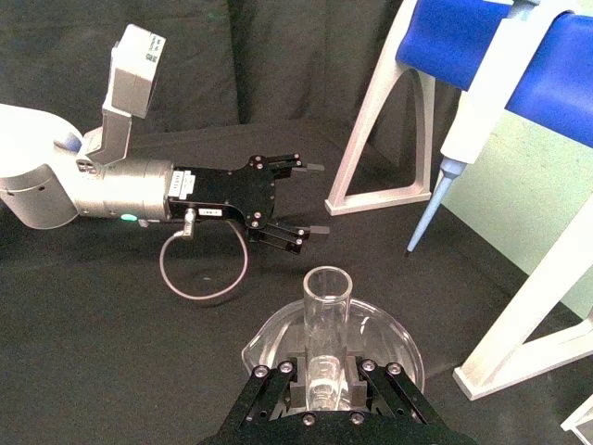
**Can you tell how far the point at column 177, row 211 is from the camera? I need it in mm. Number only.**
336

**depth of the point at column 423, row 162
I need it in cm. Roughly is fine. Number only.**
51

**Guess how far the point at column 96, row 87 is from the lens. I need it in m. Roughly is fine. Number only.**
0.63

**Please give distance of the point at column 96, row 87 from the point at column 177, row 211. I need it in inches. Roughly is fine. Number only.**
17

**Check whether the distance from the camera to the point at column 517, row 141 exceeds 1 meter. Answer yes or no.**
No

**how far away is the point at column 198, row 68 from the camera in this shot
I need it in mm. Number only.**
660

